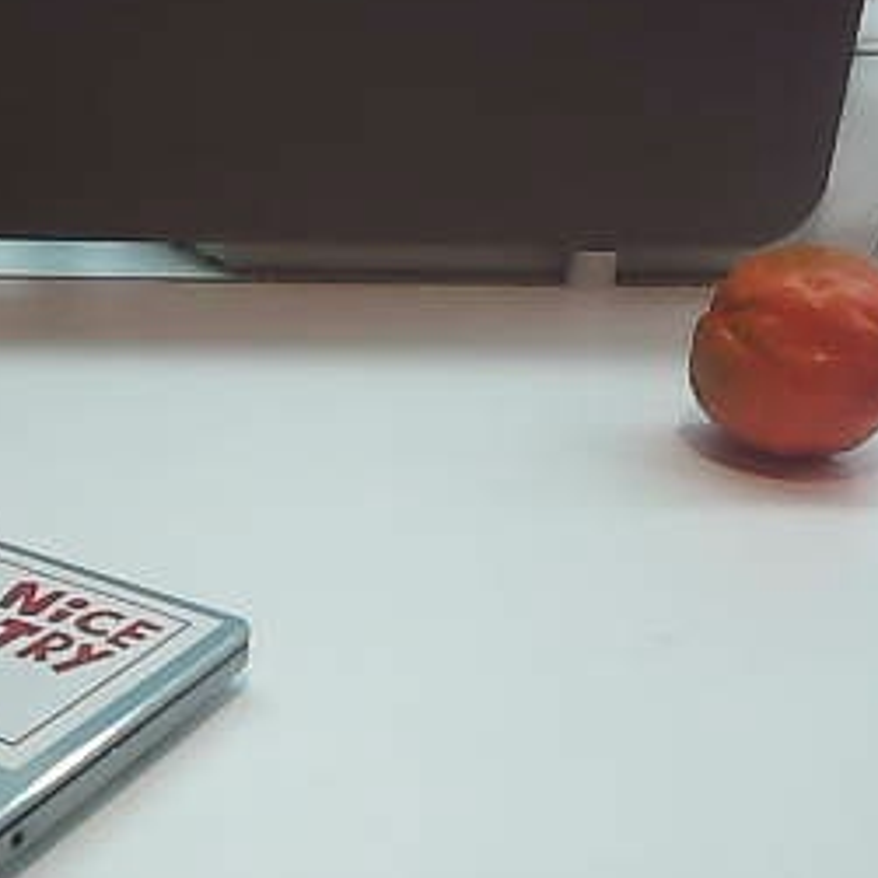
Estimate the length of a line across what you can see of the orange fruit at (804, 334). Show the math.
Actual size ≈ 7.4 cm
Opposite edges: (804, 246), (804, 456)
Apparent size = 456 - 246 = 210 px
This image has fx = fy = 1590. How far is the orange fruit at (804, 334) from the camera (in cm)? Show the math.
Distance = focal length * actual size / apparent size = 1590 * 7.4 / 210 = 56.0 cm
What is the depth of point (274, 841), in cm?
38.1
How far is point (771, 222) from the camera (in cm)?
75.5
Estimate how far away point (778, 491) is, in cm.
56.8
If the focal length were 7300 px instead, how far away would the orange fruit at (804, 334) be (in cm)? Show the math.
Distance = focal length * actual size / apparent size = 7300 * 7.4 / 210 = 257.2 cm
